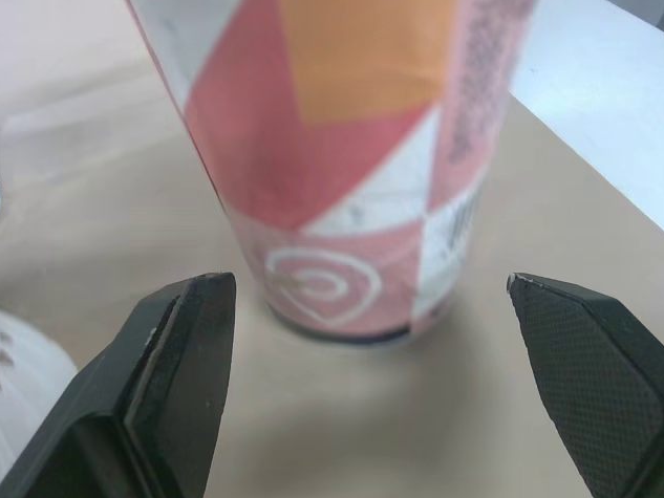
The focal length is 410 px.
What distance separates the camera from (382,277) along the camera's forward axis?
0.306 feet

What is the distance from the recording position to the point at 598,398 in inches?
2.67

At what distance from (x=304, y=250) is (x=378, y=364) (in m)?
0.04

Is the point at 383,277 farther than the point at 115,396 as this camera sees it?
Yes

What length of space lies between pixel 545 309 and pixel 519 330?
2.5 cm

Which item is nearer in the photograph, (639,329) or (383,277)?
(639,329)

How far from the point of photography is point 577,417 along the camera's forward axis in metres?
0.07

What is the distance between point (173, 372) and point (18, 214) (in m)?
0.15

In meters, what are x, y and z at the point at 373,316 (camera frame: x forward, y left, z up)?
(0.104, -0.010, -0.017)

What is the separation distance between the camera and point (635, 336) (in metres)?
0.07

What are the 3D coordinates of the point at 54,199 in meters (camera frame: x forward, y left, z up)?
(0.174, 0.118, 0.021)

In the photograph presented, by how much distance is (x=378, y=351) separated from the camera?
113 mm

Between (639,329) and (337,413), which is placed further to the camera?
(337,413)

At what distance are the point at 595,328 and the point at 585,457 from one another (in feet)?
0.08

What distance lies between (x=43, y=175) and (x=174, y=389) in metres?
0.17

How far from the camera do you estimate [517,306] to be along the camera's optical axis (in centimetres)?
9.8

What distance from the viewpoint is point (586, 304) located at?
0.240 feet

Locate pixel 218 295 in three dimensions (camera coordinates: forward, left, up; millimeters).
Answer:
(86, 24, -10)

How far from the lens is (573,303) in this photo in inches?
2.98

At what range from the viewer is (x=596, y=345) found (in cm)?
6.9
